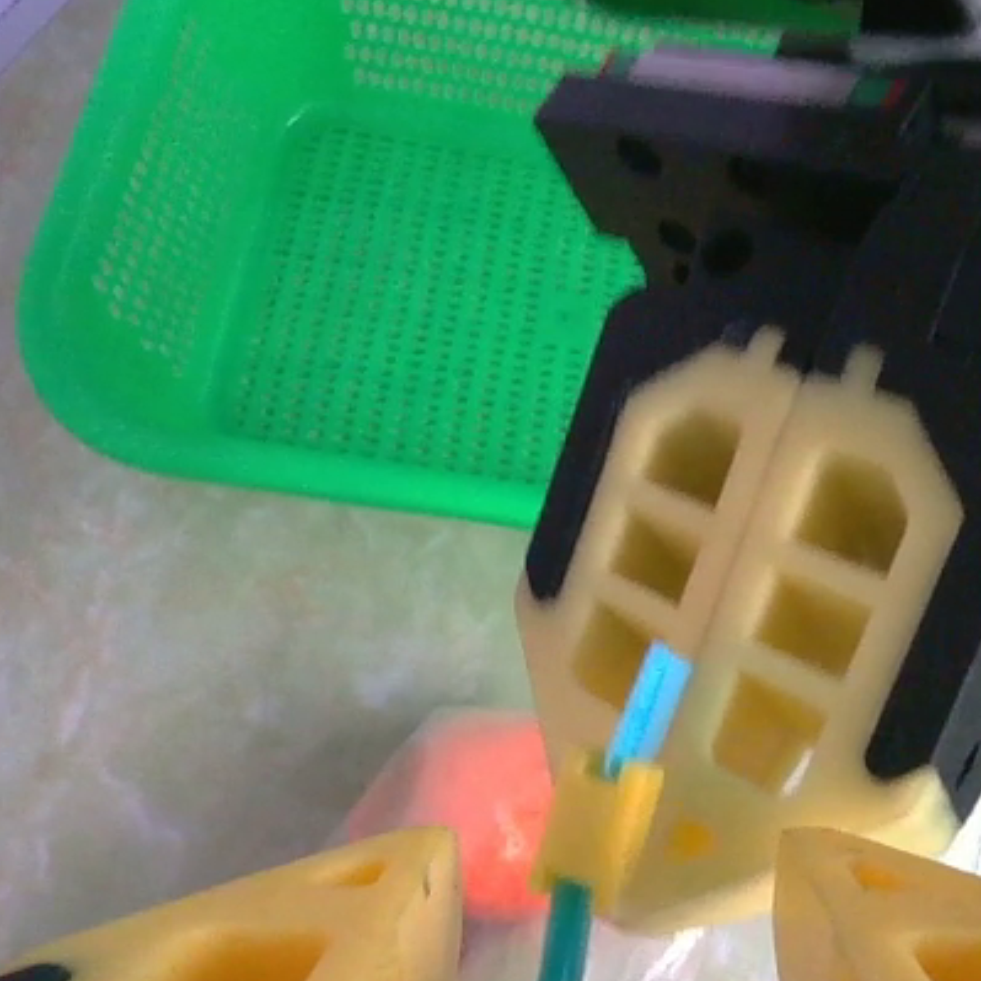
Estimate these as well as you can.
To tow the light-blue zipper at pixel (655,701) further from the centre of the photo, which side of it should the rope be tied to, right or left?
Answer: right
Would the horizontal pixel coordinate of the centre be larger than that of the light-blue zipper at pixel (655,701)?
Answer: no
